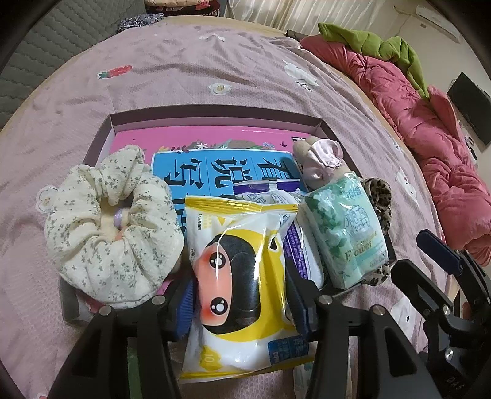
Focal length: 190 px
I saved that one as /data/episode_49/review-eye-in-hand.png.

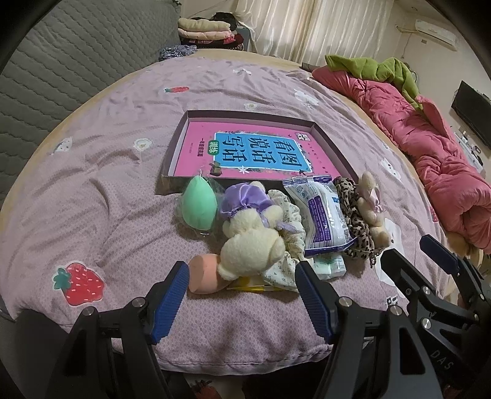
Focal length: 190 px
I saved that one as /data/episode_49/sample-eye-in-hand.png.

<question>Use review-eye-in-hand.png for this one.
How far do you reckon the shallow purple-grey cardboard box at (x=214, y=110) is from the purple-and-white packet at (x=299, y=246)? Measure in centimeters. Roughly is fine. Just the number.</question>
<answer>19</answer>
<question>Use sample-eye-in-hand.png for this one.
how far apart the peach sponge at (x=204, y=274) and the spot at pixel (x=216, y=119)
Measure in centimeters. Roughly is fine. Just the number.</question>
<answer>33</answer>
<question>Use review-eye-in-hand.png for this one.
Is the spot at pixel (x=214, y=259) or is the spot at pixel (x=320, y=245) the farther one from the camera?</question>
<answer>spot at pixel (x=320, y=245)</answer>
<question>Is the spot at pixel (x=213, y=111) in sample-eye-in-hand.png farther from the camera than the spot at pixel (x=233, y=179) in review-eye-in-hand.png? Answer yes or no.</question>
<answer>yes</answer>
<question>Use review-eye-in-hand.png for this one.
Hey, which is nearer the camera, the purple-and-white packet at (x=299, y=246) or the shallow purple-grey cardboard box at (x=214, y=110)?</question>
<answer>purple-and-white packet</answer>
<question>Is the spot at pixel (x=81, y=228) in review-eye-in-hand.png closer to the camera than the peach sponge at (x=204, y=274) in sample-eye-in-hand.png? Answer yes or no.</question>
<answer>yes</answer>
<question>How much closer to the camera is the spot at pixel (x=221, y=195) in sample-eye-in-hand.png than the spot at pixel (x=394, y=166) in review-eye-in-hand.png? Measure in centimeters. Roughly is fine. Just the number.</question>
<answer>10</answer>
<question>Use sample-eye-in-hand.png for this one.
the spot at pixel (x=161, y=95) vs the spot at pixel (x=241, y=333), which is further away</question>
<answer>spot at pixel (x=161, y=95)</answer>
